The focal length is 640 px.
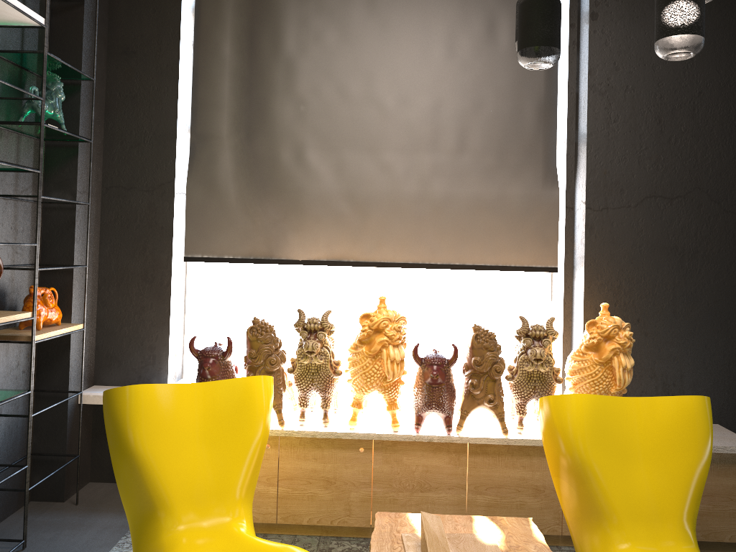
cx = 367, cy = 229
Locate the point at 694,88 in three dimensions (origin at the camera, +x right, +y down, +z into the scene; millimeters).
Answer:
(1776, -767, 3456)

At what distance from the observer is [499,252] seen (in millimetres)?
3681

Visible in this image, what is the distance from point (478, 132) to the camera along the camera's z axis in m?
3.71

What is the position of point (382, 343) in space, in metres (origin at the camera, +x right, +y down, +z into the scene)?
(0.07, 0.53, 2.97)

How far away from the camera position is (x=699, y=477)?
2.31 meters

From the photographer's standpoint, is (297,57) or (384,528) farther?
(297,57)

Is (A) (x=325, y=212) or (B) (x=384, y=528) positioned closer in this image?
(B) (x=384, y=528)

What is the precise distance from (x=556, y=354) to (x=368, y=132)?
5.65 feet

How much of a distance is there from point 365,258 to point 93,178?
1.63 m

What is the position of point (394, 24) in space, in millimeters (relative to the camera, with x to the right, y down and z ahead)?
(154, -1206, 3737)

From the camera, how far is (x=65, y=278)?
11.3 feet

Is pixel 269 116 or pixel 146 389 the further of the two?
pixel 269 116

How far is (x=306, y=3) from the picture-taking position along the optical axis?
12.3ft

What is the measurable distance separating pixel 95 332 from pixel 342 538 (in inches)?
72.6

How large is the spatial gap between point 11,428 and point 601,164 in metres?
3.37

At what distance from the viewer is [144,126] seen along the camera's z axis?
3760 mm

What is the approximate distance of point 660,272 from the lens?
3435 mm

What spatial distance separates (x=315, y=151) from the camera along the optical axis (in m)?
3.72

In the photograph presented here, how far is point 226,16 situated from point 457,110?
148 cm

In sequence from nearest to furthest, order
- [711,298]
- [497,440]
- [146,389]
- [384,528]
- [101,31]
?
[146,389] < [384,528] < [497,440] < [711,298] < [101,31]

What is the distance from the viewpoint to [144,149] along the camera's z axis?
148 inches

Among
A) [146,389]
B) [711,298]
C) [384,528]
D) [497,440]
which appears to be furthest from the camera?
[711,298]

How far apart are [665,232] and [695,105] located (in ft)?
2.33
